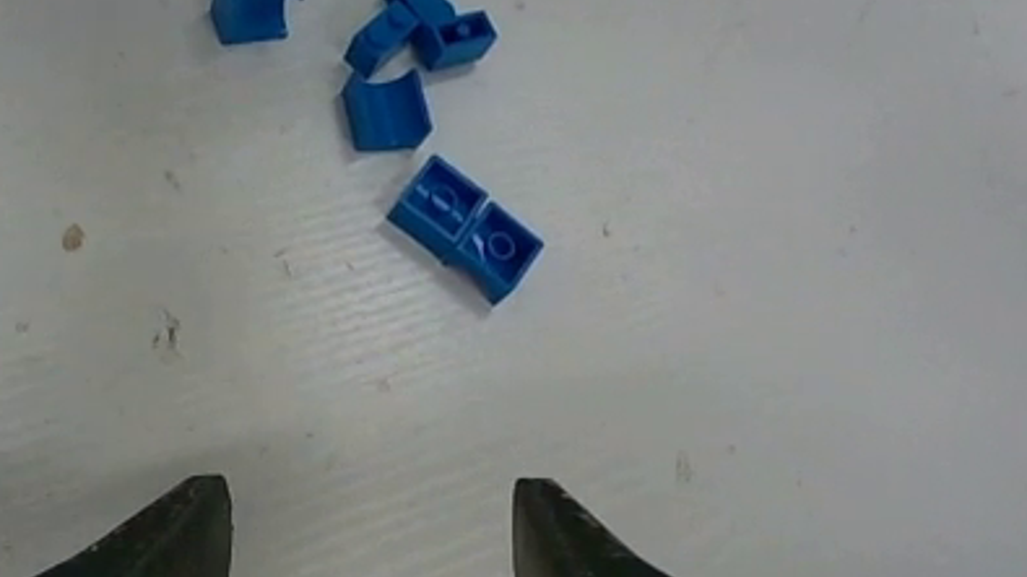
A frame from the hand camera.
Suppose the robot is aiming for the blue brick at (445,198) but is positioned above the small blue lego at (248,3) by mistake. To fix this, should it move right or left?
right
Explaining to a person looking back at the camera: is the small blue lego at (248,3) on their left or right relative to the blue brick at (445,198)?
right
